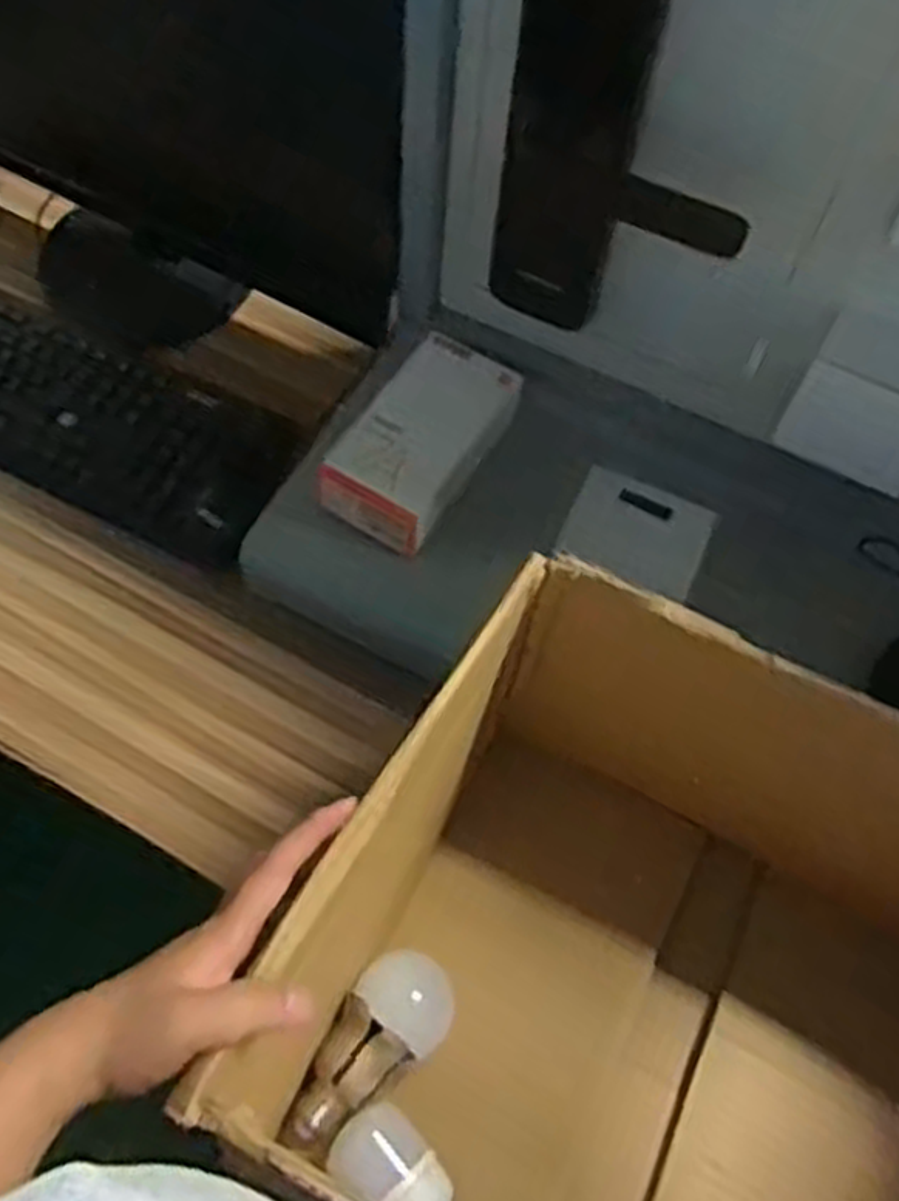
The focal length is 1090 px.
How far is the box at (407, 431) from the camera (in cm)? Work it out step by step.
Edge pixels: (480, 353), (354, 531)
Real size ≈ 15.7 cm
Size in pixels = sqrt((480 - 354)^2 + (531 - 353)^2) = 218 px
Depth = focal length * real size / size in pixels = 1090 * 15.7 / 218 = 78.5 cm
